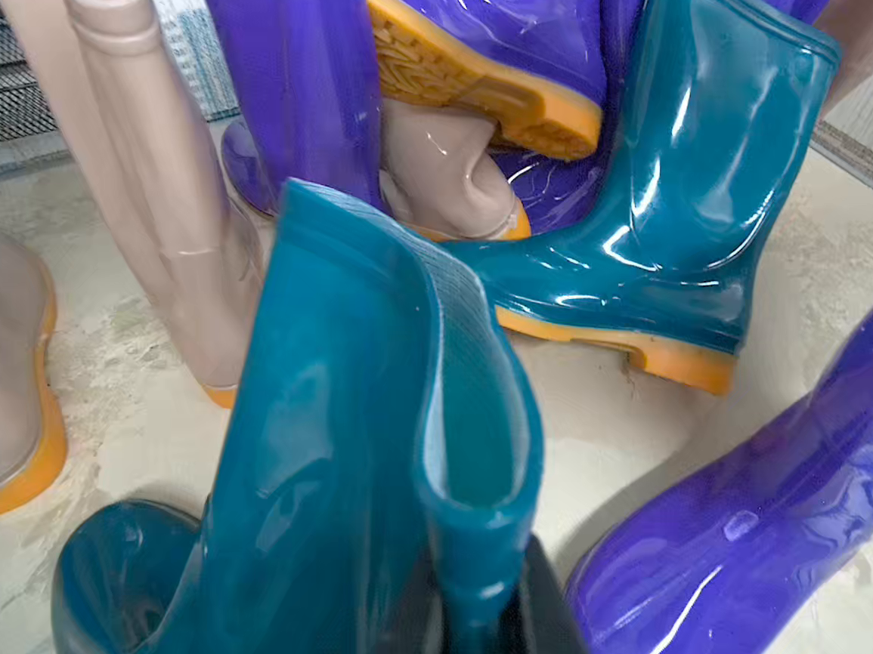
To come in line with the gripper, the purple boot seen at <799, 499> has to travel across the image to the left.
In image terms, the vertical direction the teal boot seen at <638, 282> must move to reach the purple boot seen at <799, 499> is down.
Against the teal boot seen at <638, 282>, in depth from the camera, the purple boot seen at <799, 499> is closer.
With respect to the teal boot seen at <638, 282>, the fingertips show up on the left side of the frame.
